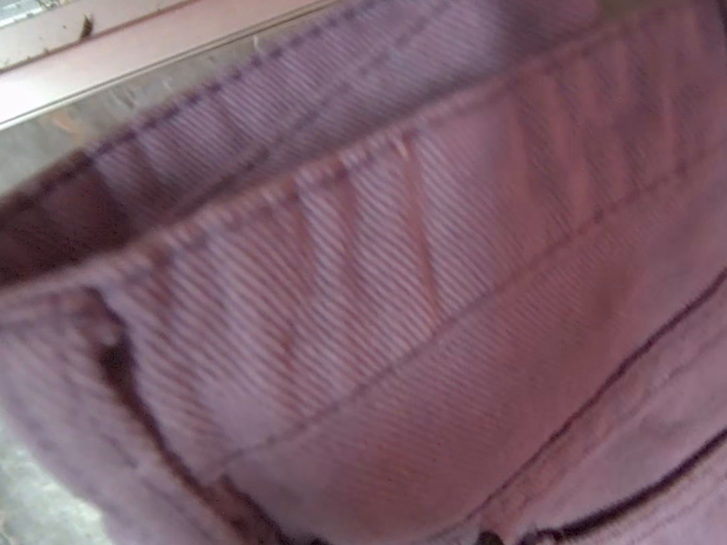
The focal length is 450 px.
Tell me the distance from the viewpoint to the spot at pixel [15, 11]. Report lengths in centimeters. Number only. 14.4
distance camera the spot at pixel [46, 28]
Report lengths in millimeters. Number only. 140
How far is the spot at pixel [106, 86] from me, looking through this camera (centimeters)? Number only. 10.0
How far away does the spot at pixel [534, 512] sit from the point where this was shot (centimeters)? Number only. 11.9
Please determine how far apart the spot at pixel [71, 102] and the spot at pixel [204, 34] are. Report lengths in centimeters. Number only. 3.0
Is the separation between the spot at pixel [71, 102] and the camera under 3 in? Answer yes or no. No.
